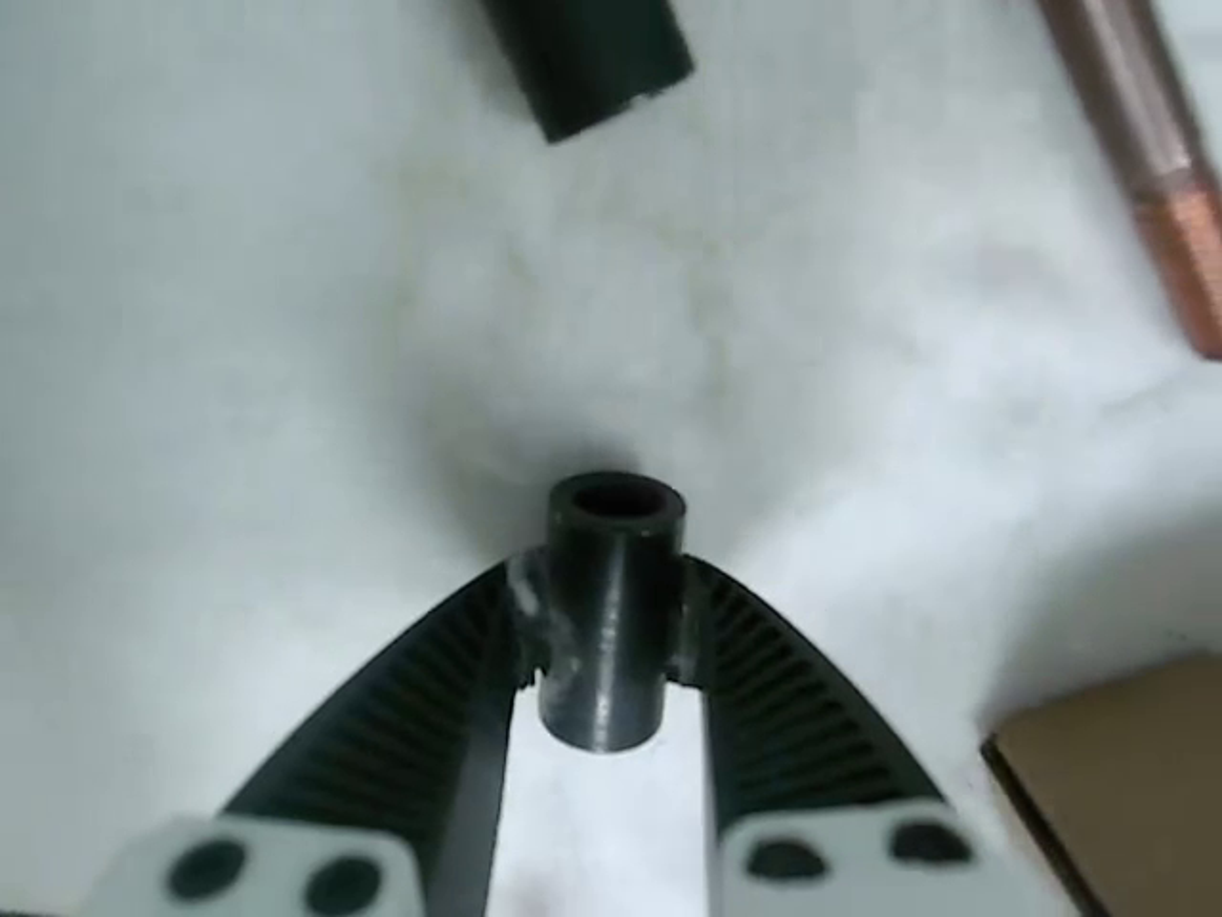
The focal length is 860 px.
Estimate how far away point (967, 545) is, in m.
0.15
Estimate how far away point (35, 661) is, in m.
0.15
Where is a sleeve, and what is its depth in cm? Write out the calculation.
Pixel: (611, 648)
Opposite edges: (592, 474), (609, 753)
Apparent size = sqrt((609 - 592)**2 + (753 - 474)**2) = 280 px
Actual size ~ 4.1 cm
Depth = focal length * actual size / apparent size = 860 * 4.1 / 280 = 12.6 cm
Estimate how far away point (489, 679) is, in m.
0.11
